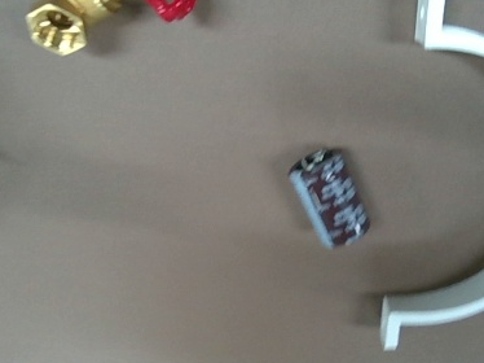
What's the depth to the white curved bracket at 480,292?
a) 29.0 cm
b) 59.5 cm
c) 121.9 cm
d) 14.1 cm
a)
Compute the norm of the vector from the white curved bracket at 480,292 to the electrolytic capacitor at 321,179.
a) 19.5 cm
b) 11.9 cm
b)
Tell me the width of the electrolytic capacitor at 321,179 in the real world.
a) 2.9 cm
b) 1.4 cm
a)
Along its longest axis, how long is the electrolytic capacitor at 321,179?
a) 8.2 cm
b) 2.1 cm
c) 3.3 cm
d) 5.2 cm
d)
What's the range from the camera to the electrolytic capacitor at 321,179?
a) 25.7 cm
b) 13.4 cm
a)
